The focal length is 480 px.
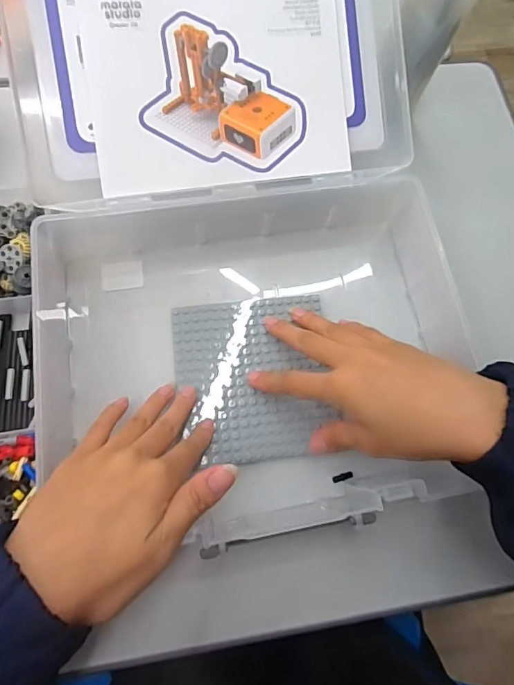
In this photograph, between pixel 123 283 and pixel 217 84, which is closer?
pixel 217 84

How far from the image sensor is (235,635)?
0.360m

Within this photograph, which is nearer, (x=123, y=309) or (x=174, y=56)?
(x=174, y=56)

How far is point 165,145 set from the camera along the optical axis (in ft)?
1.144

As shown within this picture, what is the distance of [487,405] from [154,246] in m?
0.284

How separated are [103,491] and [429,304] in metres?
0.281

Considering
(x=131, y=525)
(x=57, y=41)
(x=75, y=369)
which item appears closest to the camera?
(x=131, y=525)

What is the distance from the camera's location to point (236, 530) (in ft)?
1.096

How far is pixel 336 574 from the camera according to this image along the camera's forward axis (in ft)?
1.250

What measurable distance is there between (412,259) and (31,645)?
1.185 ft

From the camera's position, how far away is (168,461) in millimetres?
302

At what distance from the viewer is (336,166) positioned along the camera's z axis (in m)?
0.370

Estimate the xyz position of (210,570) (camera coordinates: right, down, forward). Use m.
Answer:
(-0.033, 0.157, 0.363)

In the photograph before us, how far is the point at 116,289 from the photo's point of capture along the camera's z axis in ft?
1.335

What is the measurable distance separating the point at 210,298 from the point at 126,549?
0.206 meters

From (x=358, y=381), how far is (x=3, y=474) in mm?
249

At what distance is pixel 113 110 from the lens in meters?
0.339

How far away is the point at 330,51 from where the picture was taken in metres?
0.352

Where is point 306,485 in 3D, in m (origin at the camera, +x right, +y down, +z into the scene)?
(0.039, 0.108, 0.393)

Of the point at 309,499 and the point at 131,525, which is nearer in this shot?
the point at 131,525

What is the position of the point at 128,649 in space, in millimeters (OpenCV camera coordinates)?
(-85, 200, 350)

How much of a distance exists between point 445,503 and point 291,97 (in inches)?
13.38

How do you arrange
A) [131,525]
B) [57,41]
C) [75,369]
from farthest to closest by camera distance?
[75,369] > [57,41] > [131,525]
